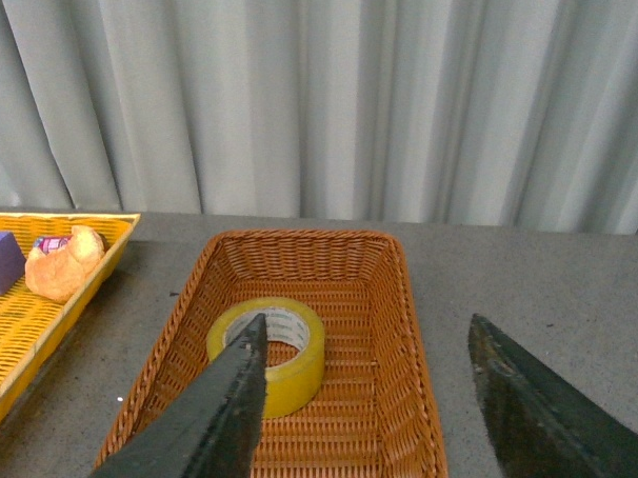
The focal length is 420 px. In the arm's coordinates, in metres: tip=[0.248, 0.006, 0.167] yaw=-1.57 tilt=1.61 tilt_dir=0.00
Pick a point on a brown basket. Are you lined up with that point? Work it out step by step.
Brown basket: at (371, 424)
Spot straight below the gripper: below the image
Error right in the image ~ 0.028 m
Error up in the image ~ 0.173 m
Image right, in the arm's axes = (cos(yaw), sin(yaw)) = (cos(-1.57), sin(-1.57)) = (0.001, -1.000)
Image up, in the arm's axes = (-sin(yaw), cos(yaw)) = (1.000, 0.001)
Move = error right * image right + error up * image up = 0.028 * (0.001, -1.000) + 0.173 * (1.000, 0.001) = (0.173, -0.028) m
Goal = tip + move = (0.248, 0.006) + (0.173, -0.028) = (0.421, -0.022) m
Length of the move = sqrt(0.173**2 + (-0.028)**2) = 0.175 m
Lined up (within 0.02 m)? 0.175 >= 0.02, so no
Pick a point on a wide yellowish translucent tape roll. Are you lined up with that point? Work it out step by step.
Wide yellowish translucent tape roll: at (294, 324)
Spot straight below the gripper: below the image
Error right in the image ~ -0.044 m
Error up in the image ~ 0.256 m
Image right, in the arm's axes = (cos(yaw), sin(yaw)) = (cos(-1.57), sin(-1.57)) = (0.001, -1.000)
Image up, in the arm's axes = (-sin(yaw), cos(yaw)) = (1.000, 0.001)
Move = error right * image right + error up * image up = -0.044 * (0.001, -1.000) + 0.256 * (1.000, 0.001) = (0.256, 0.044) m
Goal = tip + move = (0.248, 0.006) + (0.256, 0.044) = (0.504, 0.050) m
Length of the move = sqrt(0.256**2 + 0.044**2) = 0.260 m
Lined up (within 0.02 m)? 0.260 >= 0.02, so no
